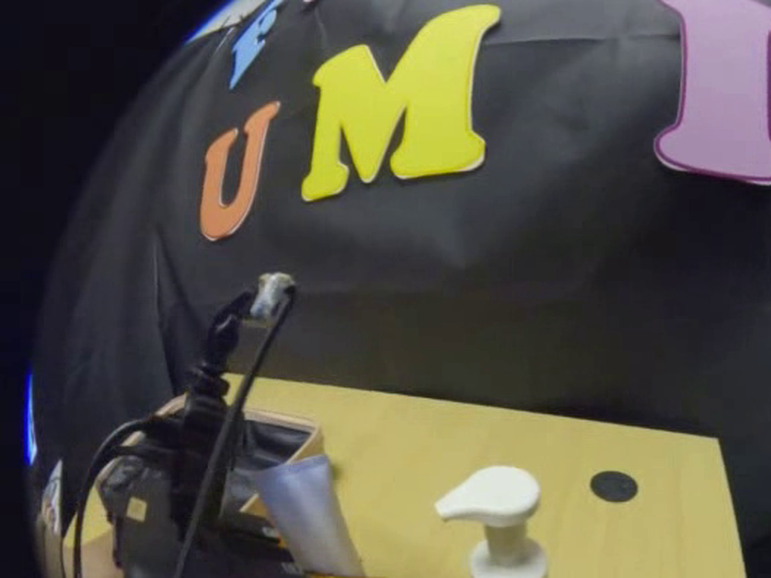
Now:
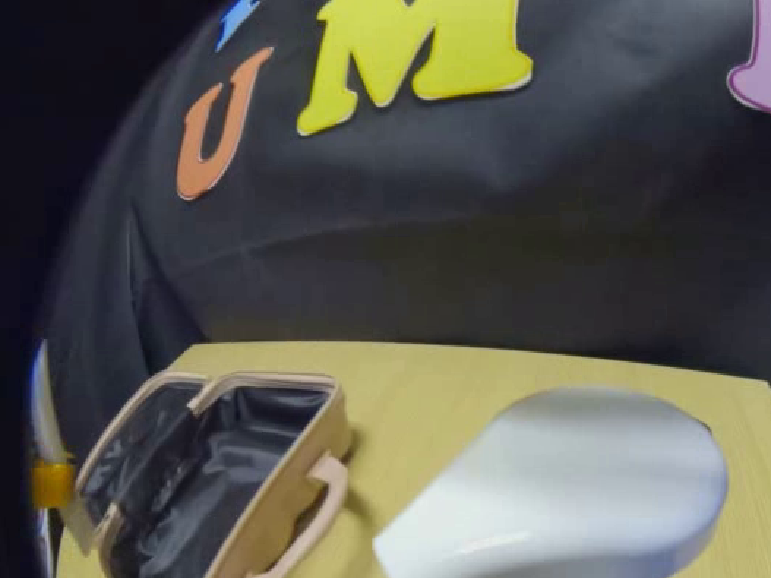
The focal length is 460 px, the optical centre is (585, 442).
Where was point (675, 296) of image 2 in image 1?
[618, 357]
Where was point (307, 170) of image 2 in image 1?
[310, 233]
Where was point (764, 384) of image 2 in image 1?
[713, 441]
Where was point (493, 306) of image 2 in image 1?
[461, 364]
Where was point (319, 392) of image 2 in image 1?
[303, 432]
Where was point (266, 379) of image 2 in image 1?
[263, 416]
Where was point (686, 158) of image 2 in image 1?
[620, 227]
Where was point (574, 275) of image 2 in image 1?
[527, 338]
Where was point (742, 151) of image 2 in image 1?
[673, 215]
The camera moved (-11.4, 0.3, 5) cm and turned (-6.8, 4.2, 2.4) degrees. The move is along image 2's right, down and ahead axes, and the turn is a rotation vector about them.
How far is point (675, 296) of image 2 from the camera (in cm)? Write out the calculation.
In image 1: (618, 357)
Lens distortion: too large to triangulate
Estimated depth ≈ 52.3 cm
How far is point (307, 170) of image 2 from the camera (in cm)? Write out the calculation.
In image 1: (310, 233)
Lens distortion: too large to triangulate
Estimated depth ≈ 42.6 cm
